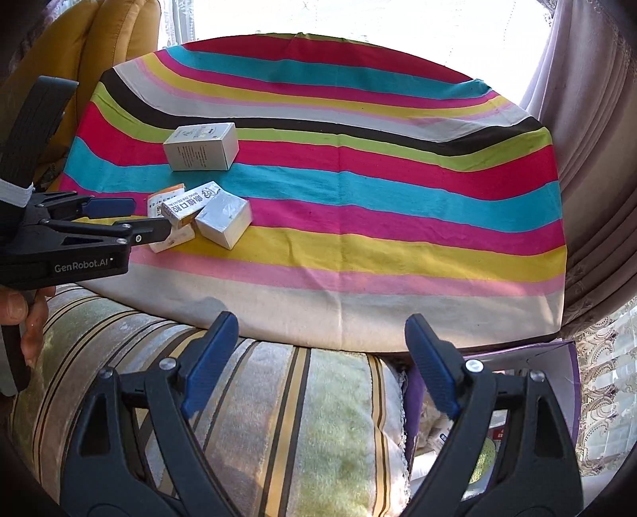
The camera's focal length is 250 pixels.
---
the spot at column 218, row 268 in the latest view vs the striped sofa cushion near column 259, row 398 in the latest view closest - The striped sofa cushion near column 259, row 398 in the latest view
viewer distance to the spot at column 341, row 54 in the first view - 449 millimeters
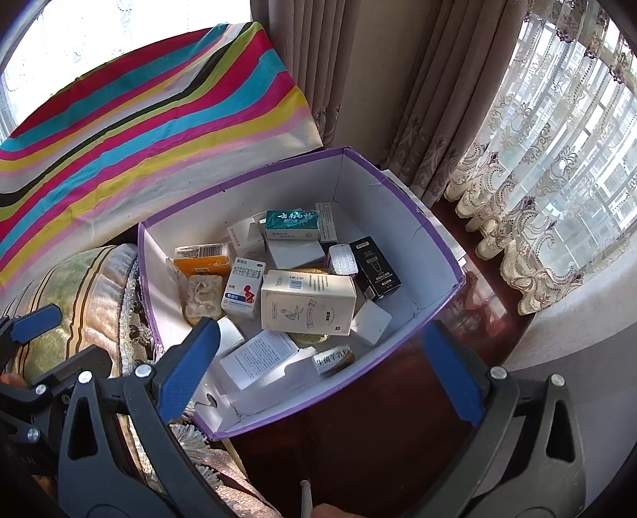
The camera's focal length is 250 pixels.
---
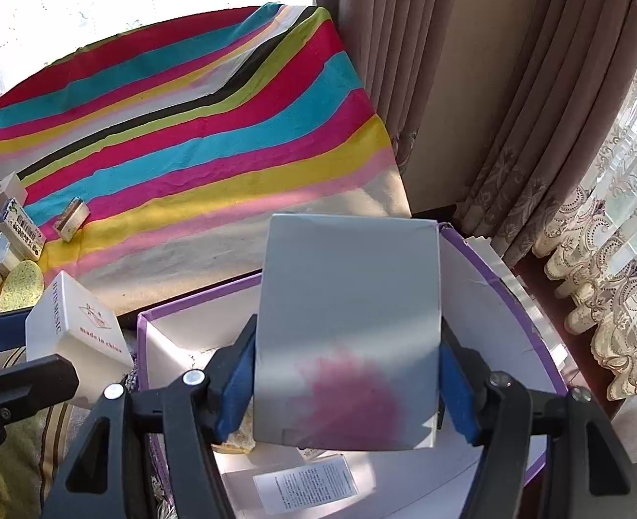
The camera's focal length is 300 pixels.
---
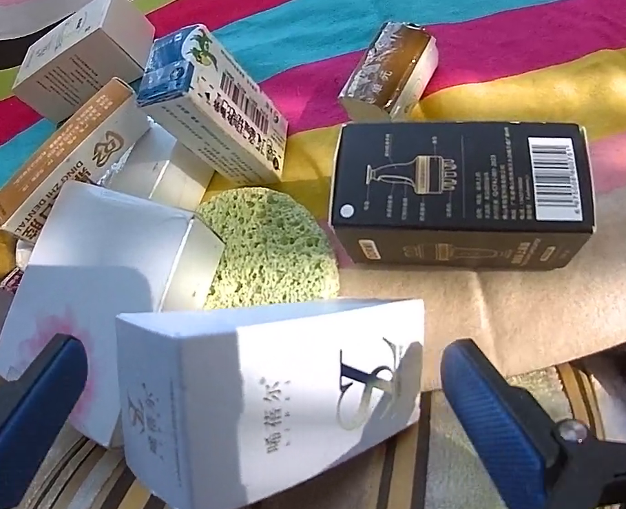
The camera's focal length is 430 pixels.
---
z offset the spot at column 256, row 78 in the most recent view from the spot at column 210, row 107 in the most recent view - 77 millimeters
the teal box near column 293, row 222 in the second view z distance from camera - 315 millimeters
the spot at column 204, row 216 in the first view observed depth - 221 millimeters
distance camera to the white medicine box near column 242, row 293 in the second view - 277 millimeters
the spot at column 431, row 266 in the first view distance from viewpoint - 256 millimeters
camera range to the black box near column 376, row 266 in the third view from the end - 316 millimeters
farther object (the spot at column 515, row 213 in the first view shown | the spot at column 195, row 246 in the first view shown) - The spot at column 515, row 213 in the first view shown
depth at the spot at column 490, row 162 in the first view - 352 millimeters
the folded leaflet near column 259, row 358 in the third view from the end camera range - 245 millimeters
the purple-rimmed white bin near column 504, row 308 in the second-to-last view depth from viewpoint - 234 millimeters
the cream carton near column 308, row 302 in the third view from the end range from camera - 241 millimeters
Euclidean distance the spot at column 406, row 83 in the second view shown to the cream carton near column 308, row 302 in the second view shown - 920 millimeters
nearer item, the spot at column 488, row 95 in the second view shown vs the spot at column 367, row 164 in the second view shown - The spot at column 367, row 164 in the second view shown
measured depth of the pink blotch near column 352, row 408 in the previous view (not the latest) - 92 millimeters
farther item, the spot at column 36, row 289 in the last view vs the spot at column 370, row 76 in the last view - The spot at column 370, row 76 in the last view
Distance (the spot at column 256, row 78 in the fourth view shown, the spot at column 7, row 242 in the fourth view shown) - 161 millimeters
